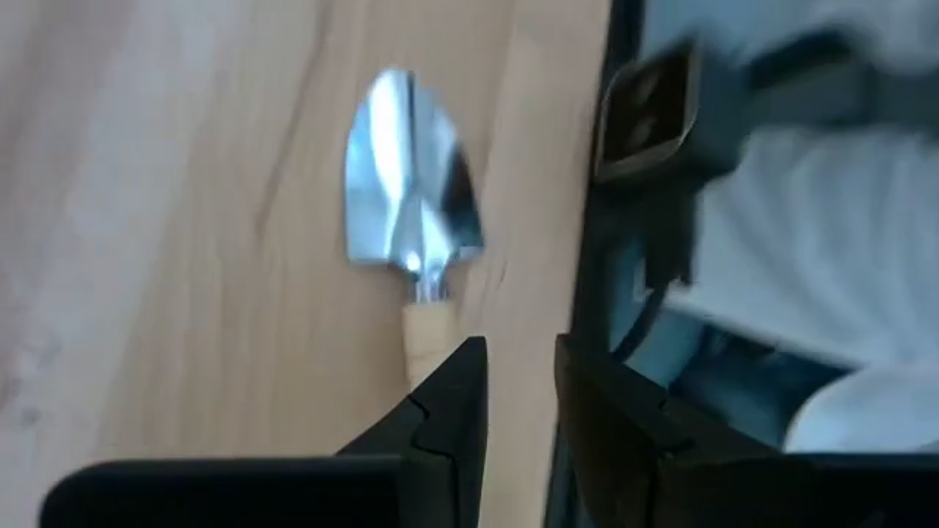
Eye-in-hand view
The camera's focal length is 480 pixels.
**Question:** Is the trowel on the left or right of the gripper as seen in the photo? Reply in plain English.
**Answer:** Left for the trowel.

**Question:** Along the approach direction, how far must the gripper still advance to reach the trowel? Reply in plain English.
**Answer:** 6.2 cm forward.

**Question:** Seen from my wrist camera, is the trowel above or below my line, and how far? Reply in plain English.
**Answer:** 1.6 cm up in the tool frame.

